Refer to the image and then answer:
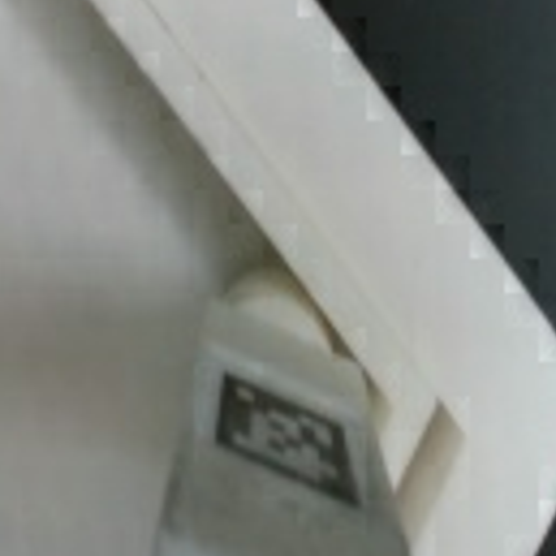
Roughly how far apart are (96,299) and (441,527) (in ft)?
0.281

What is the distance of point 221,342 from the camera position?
12.1 cm

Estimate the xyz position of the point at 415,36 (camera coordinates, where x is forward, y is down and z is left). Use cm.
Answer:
(16.2, -3.2, -3.3)

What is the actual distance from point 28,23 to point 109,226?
0.033 metres

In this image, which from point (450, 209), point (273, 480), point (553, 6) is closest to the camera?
point (273, 480)

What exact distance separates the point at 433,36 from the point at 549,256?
0.135 feet

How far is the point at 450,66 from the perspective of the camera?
0.533ft

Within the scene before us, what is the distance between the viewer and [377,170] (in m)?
0.136

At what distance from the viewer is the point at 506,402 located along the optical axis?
0.139m

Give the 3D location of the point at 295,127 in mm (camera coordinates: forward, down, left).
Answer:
(136, -17, -3)

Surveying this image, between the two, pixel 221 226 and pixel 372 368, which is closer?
pixel 372 368

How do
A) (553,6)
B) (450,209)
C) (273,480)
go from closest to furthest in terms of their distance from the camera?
1. (273,480)
2. (450,209)
3. (553,6)

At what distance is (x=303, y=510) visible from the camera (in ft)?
0.287

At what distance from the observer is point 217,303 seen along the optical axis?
0.134 metres

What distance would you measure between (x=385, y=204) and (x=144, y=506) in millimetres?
75

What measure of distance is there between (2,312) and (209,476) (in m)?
0.099

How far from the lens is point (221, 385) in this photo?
0.107 m

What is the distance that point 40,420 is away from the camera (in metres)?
0.168

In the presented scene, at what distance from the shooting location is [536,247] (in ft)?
0.544

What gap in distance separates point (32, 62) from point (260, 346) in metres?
0.075

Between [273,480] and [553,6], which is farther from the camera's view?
[553,6]

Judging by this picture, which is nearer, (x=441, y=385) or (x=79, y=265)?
(x=441, y=385)

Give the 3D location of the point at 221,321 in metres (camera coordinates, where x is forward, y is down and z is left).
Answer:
(0.129, 0.005, 0.011)
